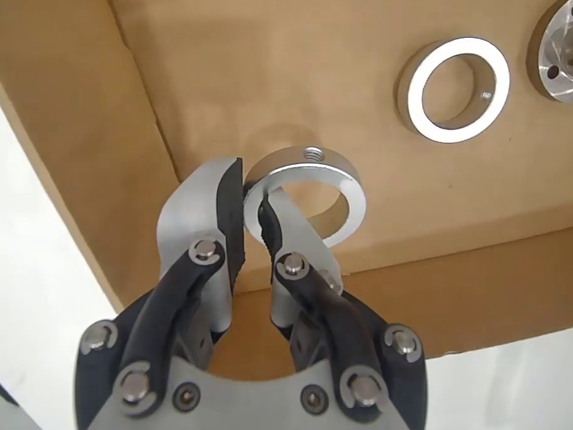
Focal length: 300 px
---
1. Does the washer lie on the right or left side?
right
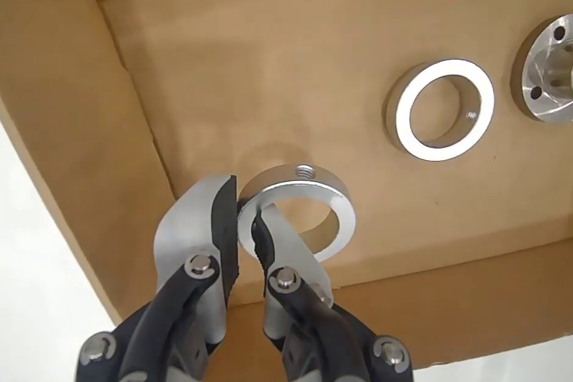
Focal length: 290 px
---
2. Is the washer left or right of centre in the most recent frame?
right
